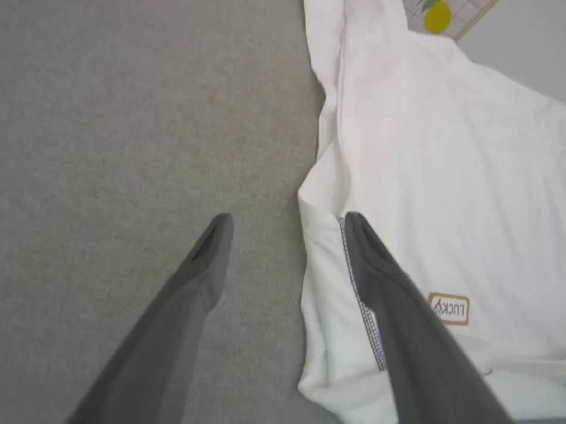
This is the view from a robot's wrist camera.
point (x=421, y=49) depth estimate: 328 mm
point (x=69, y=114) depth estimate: 164 mm
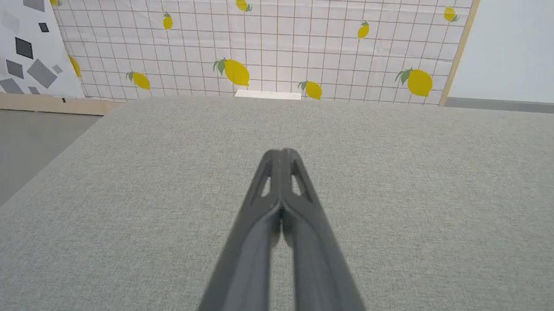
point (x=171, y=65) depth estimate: 977 mm
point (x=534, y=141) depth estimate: 375 mm
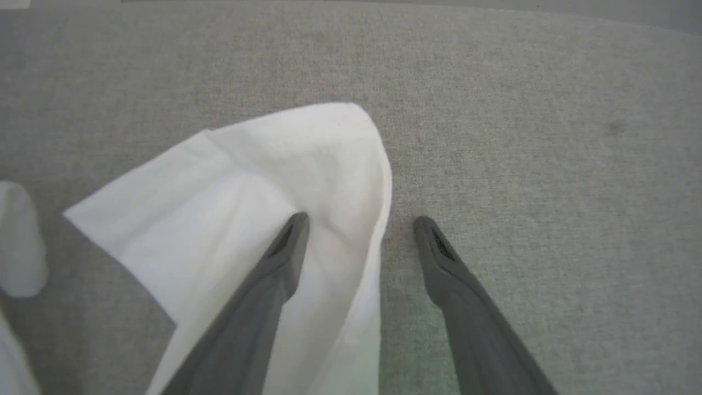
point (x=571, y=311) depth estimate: 105 mm
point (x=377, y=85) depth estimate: 125 mm
